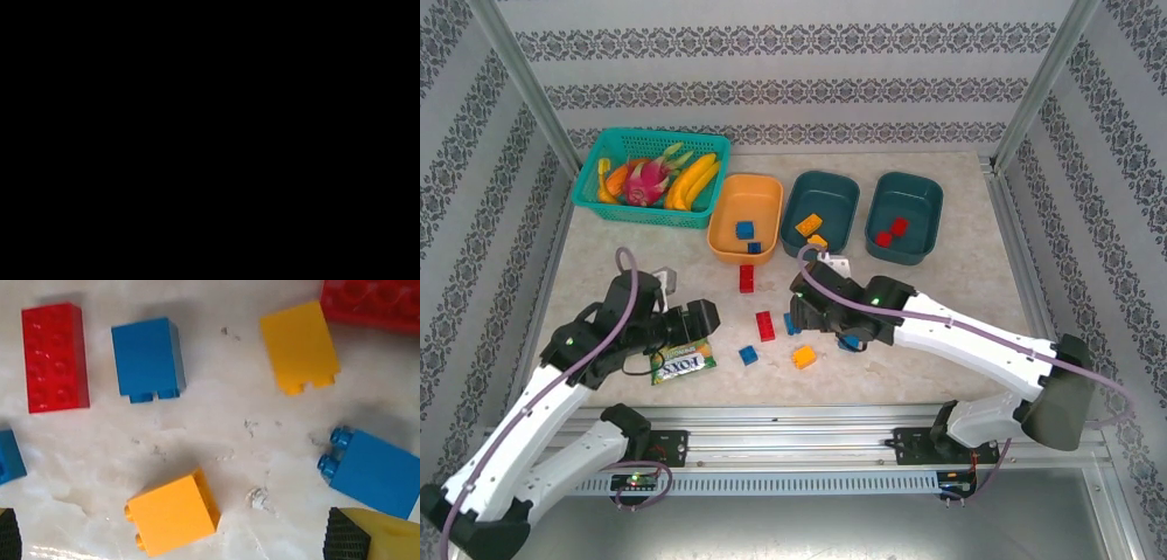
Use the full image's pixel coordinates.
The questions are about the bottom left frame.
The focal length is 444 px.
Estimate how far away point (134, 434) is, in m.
0.267
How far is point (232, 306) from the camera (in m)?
0.262
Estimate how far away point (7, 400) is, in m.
0.284
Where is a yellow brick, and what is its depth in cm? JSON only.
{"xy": [171, 511], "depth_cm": 22.7}
